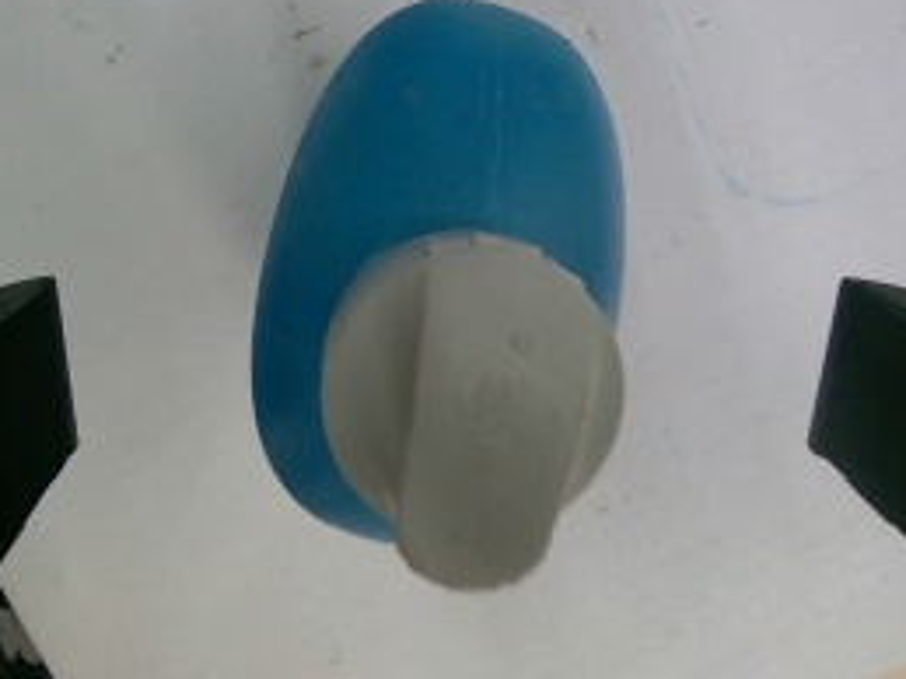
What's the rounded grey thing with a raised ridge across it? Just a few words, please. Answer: A grey plastic cap
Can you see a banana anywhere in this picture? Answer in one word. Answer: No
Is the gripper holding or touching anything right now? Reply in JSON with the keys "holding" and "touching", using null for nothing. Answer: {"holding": null, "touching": null}
width of the pale grey cap at column 477, row 418? Answer: 3.1 cm.
